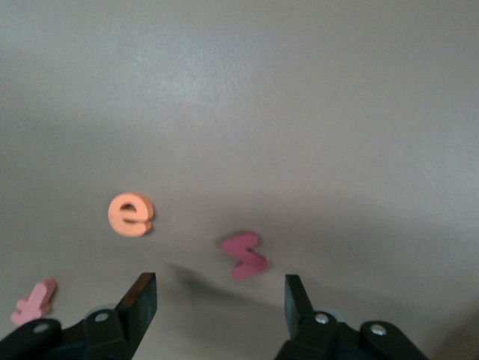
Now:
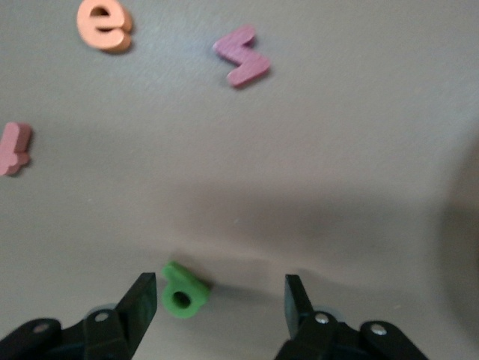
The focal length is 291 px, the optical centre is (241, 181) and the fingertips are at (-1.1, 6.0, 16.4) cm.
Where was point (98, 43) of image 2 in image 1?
[124, 231]
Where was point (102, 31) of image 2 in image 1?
[128, 222]
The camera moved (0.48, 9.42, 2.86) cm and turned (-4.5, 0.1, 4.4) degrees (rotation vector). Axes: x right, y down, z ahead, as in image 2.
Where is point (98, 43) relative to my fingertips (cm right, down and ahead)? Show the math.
Match in image 1: (124, 231)
Lens distortion: small
Without the rotation = (124, 231) rotated by (4.5, -0.1, -4.4) degrees = (128, 216)
Parallax in y = 216 - 43 = 173 px
Pixels from centre = 216 - 181 = 35 px
Depth = (focal length * move down - pixels from centre * move ahead) / parallax = (291 * 9.42 - 35 * 2.86) / 173 = (2741.22 - 100.1) / 173 = 2641.12 / 173 = 15.3 cm
Right of the camera = (x - centre x) * depth / focal length = (98 - 241) * 15.3 / 291 = -7.5 cm
Down from the camera = (y - centre y) * depth / focal length = (43 - 181) * 15.3 / 291 = -7.3 cm
Offset = (right, down, depth) - fingertips = (-7.5, -7.3, 15.3) - (-1.1, 6.0, 16.4) = (-6.4, -13.3, -1.1) cm
Between the fingers? no
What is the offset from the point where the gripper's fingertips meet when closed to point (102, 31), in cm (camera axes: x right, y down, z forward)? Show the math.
Match in image 1: (128, 222)
Lens distortion: small
Without the rotation = (128, 222) rotated by (4.5, -0.1, -4.4) degrees = (131, 207)
Parallax in y = 207 - 31 = 176 px
Pixels from centre = 207 - 181 = 26 px
Depth = (focal length * move down - pixels from centre * move ahead) / parallax = (291 * 9.42 - 26 * 2.86) / 176 = (2741.22 - 74.36) / 176 = 2666.86 / 176 = 15.2 cm
Right of the camera: about -7.4 cm
Down from the camera: about -7.9 cm
Offset = (right, down, depth) - fingertips = (-7.4, -7.9, 15.2) - (-1.1, 6.0, 16.4) = (-6.3, -13.9, -1.2) cm
Between the fingers? no
